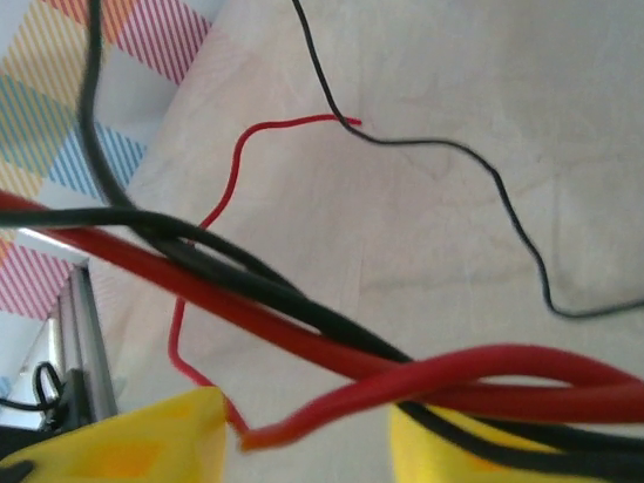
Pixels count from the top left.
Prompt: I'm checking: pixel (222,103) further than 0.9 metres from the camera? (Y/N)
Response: N

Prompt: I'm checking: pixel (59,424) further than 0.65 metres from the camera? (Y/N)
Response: N

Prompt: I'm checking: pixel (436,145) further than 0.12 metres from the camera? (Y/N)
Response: Y

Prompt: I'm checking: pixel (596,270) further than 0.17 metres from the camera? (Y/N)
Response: N

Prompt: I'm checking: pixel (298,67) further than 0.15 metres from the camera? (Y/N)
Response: Y

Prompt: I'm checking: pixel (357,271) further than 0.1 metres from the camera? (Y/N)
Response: Y

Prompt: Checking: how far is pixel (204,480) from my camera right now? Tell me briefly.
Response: Roughly 0.077 metres from the viewpoint.

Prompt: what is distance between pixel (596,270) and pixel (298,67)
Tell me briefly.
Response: 0.231 metres

